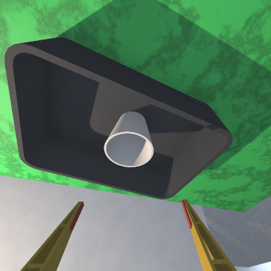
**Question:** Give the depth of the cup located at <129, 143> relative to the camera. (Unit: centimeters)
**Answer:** around 27.3 cm

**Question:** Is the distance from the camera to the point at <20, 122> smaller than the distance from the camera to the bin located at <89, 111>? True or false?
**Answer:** true

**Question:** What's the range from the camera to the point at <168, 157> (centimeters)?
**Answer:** around 33.5 cm

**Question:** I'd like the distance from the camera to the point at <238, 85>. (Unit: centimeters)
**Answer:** around 22.3 cm

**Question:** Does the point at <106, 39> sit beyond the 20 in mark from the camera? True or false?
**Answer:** false

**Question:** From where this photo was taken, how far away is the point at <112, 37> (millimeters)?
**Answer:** around 196 mm

